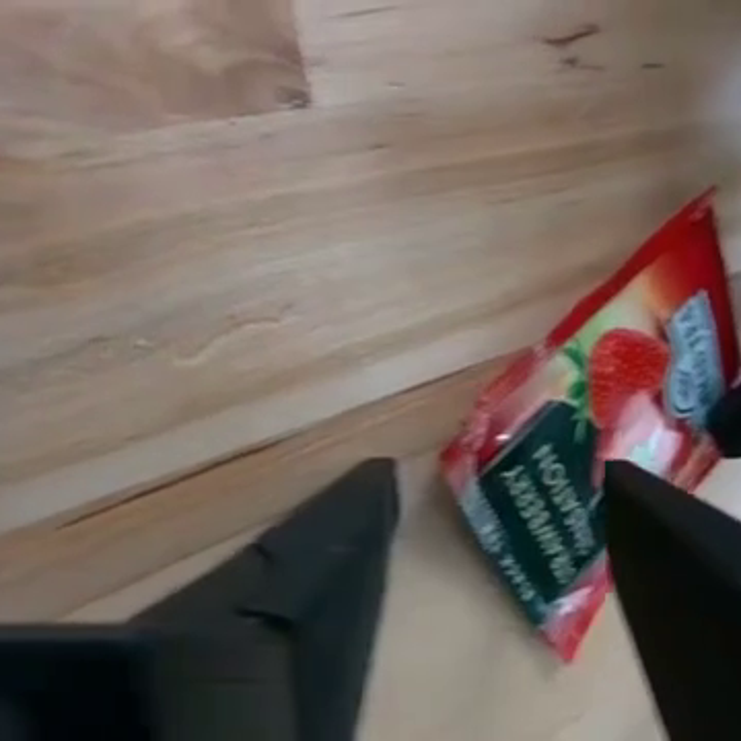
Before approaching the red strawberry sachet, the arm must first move 1.8 cm to the right and 1.0 cm up.
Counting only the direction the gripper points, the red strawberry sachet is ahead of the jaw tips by 1.6 cm.
